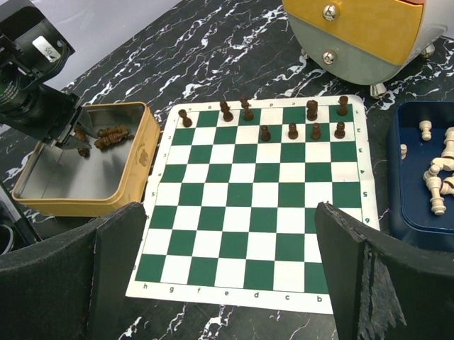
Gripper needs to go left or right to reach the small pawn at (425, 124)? It's right for the small pawn at (425, 124).
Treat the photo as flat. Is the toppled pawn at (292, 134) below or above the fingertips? In the photo, the toppled pawn at (292, 134) is above the fingertips.
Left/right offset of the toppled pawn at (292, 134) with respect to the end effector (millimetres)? Maybe 87 millimetres right.
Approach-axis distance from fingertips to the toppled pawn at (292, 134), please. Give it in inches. Still 11 inches.
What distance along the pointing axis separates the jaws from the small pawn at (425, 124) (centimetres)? Looks like 24 centimetres.
